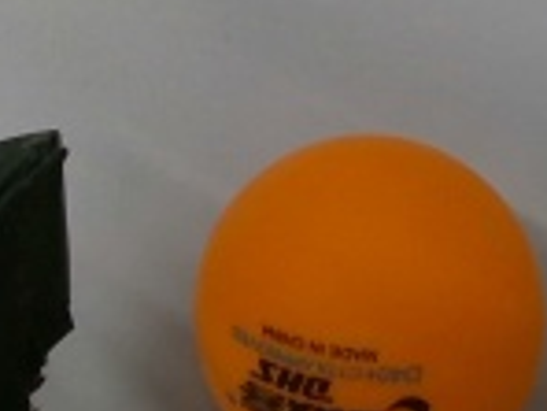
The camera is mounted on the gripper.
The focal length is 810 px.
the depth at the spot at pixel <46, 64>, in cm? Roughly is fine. 14 centimeters
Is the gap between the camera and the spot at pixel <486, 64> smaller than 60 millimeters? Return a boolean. False
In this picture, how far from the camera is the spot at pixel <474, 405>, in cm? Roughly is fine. 8 centimeters
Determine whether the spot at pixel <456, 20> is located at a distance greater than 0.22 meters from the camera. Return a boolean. False
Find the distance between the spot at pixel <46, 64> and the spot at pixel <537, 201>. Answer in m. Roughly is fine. 0.08 meters
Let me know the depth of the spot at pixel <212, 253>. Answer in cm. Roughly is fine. 9 centimeters
